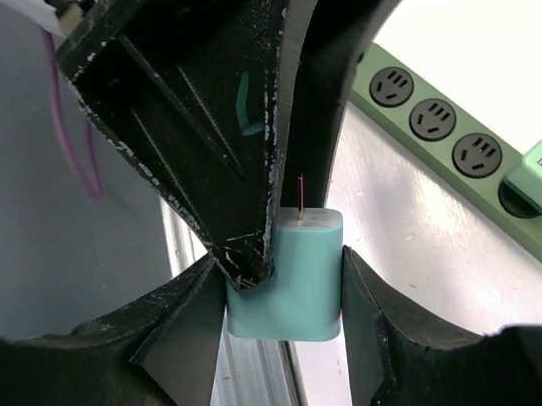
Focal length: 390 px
- Depth-wise, which is further back, the point at [268, 145] or the point at [516, 266]? Answer in JSON.
- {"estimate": "point at [516, 266]"}
- How far is the point at [471, 47] to the point at [512, 102]? Give it in inches. Answer in JSON.
- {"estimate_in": 2.5}
- Estimate the camera's range to the point at [422, 90]. Give it in inches. Answer in JSON.
- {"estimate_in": 12.4}
- What's the straight distance from the point at [202, 100] over to the point at [516, 266]? Give it in inches. Answer in JSON.
- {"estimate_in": 11.5}
- Is the distance from the camera to the point at [202, 100] greater than the distance to the point at [471, 47]? Answer in JSON.
- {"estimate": false}
- What depth does the camera see the point at [512, 102] at? Give it in inches. Answer in JSON.
- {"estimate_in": 12.5}
- Can you tell how far the point at [421, 112] is from the camera? Give it in inches. Answer in JSON.
- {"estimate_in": 12.2}
